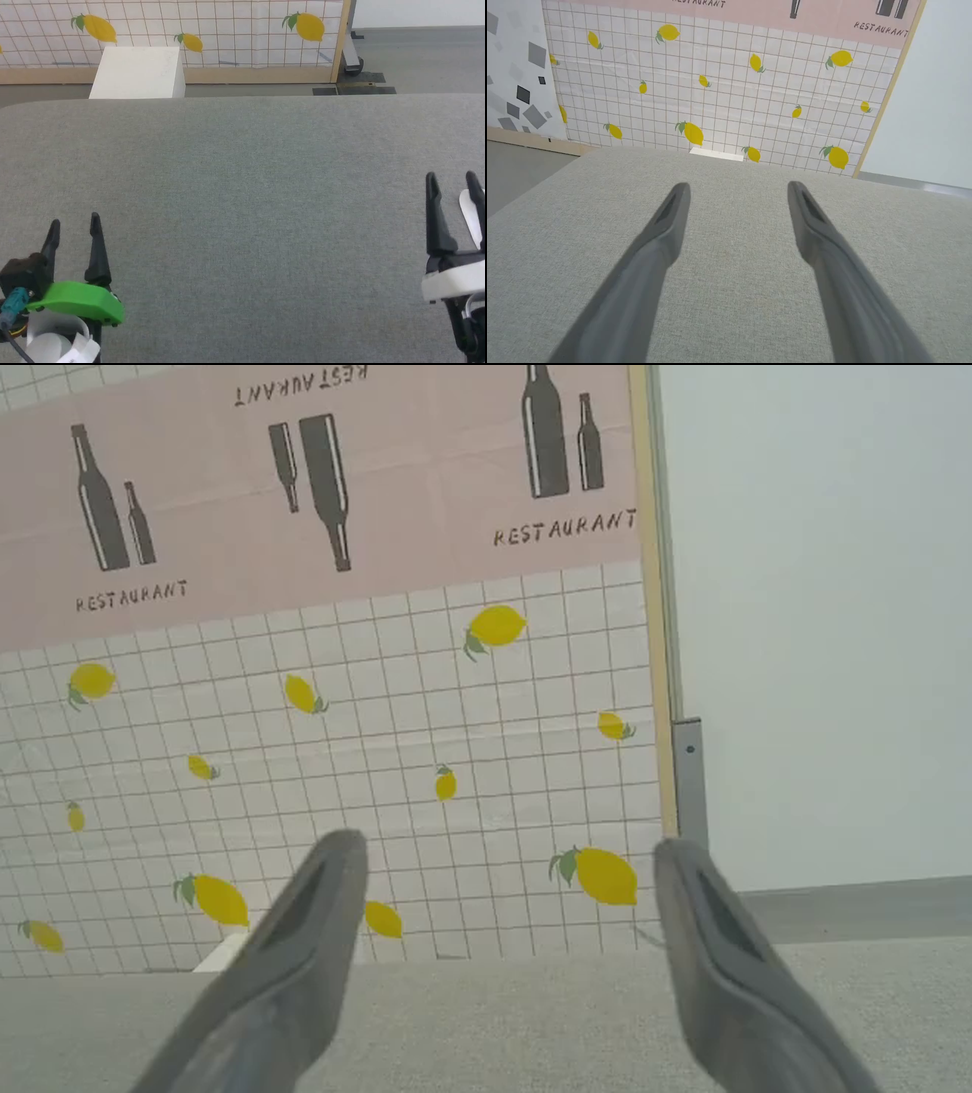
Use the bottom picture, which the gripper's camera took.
Q1. Need depth of the point at (416, 1052) from the camera. In inches, please.
A1. ~15.8 inches

Q2. distance camera the point at (188, 562)
In inches, please.
A2. ~39.2 inches

Q3. Camera distance of the point at (588, 426), in inches?
A3. ~34.7 inches

